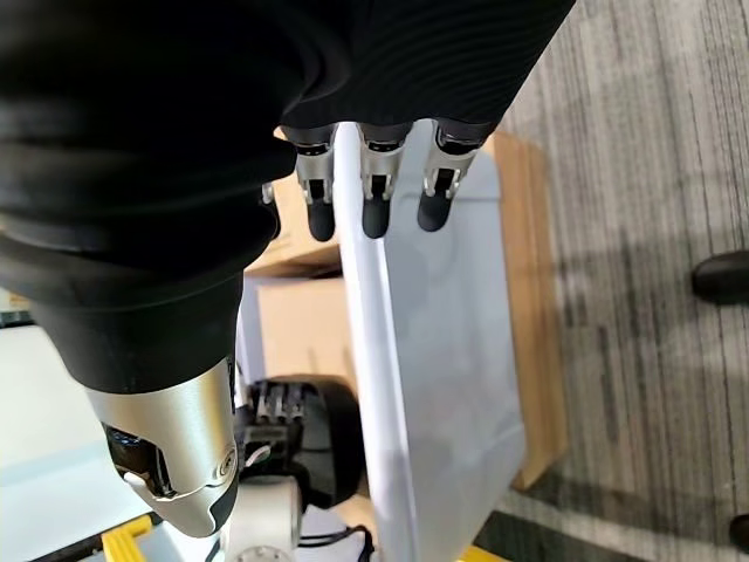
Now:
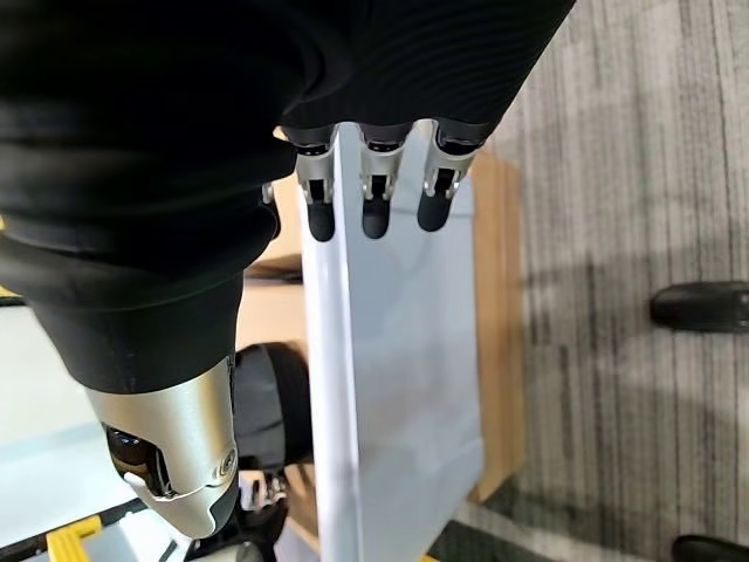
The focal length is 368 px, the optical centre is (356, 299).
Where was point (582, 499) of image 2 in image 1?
[630, 483]
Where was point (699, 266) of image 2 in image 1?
[741, 234]
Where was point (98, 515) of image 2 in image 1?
[148, 515]
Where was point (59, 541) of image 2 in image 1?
[114, 540]
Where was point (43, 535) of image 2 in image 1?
[98, 536]
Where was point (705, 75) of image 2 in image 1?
[732, 37]
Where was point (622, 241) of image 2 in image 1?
[657, 213]
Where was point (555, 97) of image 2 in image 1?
[576, 73]
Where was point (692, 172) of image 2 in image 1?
[726, 138]
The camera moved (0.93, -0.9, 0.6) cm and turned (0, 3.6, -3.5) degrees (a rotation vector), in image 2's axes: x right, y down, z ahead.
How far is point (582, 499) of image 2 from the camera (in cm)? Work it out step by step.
Same point in image 1: (630, 483)
Lens distortion: small
With the camera's turn undone = (630, 483) rotated by (0, -3.6, 3.5) degrees = (585, 490)
Parallax in y = 490 − 499 = -9 px, too small to triangulate
Depth by eye ≈ 57.1 cm
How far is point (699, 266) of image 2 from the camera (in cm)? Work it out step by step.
Same point in image 1: (741, 234)
Lens distortion: small
With the camera's turn undone = (741, 234) rotated by (0, -3.6, 3.5) degrees = (698, 259)
Parallax in y = 259 − 266 = -7 px, too small to triangulate
Depth by eye ≈ 47.2 cm
